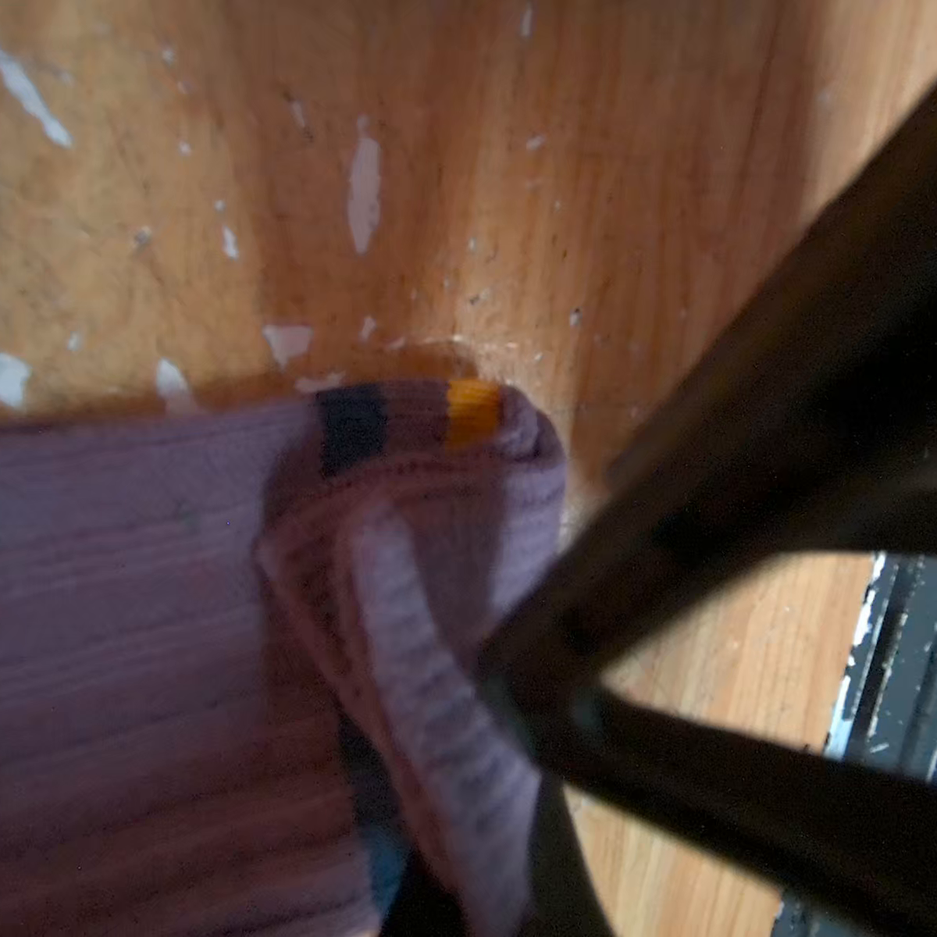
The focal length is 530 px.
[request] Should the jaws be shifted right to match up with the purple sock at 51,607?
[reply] no
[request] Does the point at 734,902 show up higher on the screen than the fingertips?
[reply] no
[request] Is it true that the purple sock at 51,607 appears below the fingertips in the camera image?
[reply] no
